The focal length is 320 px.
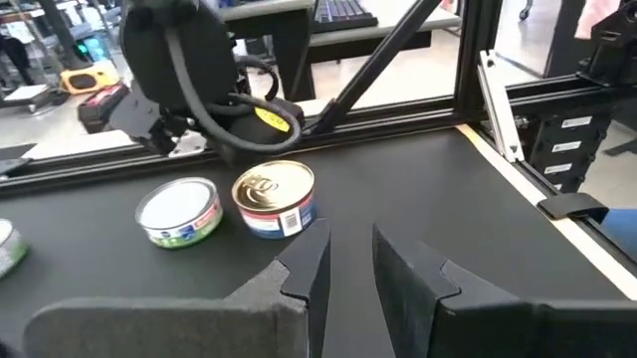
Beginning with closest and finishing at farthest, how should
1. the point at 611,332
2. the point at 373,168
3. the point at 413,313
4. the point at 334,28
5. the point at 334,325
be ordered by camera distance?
1. the point at 611,332
2. the point at 413,313
3. the point at 334,325
4. the point at 373,168
5. the point at 334,28

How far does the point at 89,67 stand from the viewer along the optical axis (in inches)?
145.74

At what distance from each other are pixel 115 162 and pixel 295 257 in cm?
49.9

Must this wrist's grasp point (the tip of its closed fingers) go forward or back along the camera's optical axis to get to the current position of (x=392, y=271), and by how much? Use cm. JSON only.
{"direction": "back", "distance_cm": 2.7}

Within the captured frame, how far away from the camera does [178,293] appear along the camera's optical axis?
0.967ft

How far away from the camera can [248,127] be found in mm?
266

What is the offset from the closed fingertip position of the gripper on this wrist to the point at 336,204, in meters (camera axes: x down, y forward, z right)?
(0.007, 0.260, 0.008)

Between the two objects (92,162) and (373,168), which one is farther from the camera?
(92,162)

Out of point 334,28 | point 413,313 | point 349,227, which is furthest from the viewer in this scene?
point 334,28

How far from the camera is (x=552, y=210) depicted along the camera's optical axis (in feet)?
1.038

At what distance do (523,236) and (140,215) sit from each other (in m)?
0.385

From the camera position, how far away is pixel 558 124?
487mm

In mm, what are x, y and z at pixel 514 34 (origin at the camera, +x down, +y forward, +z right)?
(-1634, 3531, 2135)

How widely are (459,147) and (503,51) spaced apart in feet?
11.161

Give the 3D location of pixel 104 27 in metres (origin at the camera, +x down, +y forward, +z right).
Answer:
(-1.942, 4.004, -2.724)

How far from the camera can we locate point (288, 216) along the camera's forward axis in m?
0.320

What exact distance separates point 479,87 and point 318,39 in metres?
0.419

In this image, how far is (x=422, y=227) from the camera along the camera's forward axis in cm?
32.6

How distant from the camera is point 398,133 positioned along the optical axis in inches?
18.70

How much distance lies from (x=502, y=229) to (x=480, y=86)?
9.05 inches

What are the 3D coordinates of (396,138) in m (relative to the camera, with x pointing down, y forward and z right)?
(-0.063, 0.470, 0.110)

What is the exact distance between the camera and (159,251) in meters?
0.342

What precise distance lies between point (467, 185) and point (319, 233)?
12.75 inches

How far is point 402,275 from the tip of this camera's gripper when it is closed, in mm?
36

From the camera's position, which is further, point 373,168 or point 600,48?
point 600,48

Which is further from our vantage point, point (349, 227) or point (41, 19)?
point (41, 19)

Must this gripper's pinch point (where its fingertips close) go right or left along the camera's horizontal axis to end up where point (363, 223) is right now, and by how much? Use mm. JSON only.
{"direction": "right", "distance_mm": 35}
